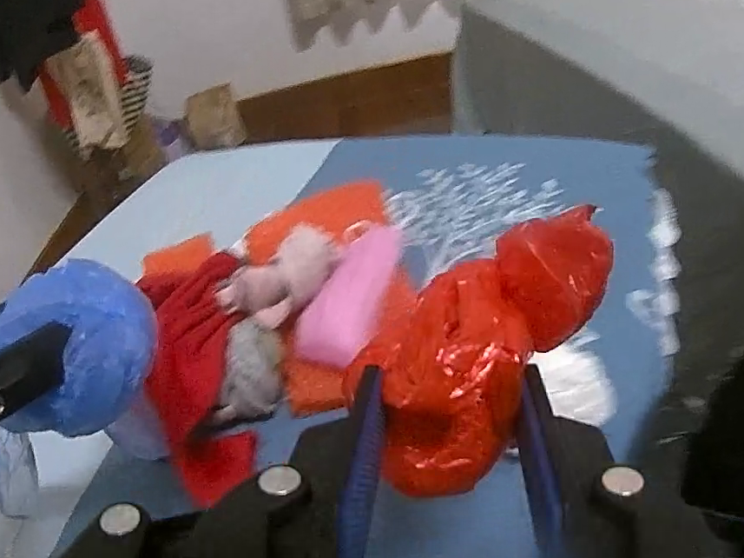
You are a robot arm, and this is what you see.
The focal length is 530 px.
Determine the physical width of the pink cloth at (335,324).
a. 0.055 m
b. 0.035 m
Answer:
b
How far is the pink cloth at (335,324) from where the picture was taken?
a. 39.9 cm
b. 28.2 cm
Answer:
b
